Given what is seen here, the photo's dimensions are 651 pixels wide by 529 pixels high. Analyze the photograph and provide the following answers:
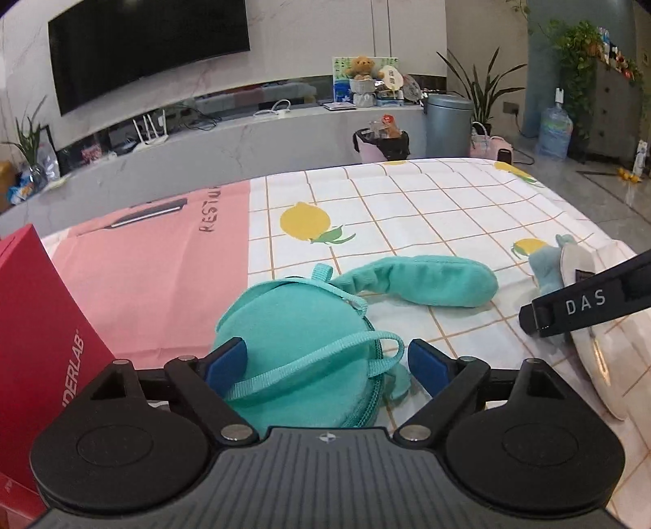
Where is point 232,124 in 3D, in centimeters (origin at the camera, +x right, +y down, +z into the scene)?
(-44.5, -70.4, 130.0)

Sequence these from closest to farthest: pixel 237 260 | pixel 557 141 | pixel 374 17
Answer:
pixel 237 260
pixel 374 17
pixel 557 141

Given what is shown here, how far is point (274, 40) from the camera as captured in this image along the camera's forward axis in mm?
1213

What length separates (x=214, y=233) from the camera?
0.936 ft

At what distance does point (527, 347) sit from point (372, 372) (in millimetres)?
109

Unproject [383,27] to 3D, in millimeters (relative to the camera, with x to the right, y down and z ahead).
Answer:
(314, -1325, 1243)

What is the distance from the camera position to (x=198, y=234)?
11.28 inches

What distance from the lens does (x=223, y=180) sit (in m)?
1.415

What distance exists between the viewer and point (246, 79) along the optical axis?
1323 millimetres

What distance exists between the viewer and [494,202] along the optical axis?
30.3 centimetres

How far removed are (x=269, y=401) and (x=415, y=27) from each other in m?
1.901

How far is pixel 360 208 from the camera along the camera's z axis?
0.994 ft

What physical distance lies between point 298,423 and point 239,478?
0.069 m

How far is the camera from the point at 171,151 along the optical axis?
1254mm

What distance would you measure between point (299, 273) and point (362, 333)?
10.3 centimetres

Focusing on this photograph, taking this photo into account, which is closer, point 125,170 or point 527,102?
point 125,170

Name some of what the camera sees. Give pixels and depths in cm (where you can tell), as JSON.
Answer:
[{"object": "red box", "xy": [45, 338]}, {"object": "teal pouch", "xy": [297, 346], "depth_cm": 14.5}]

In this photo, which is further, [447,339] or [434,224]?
[434,224]
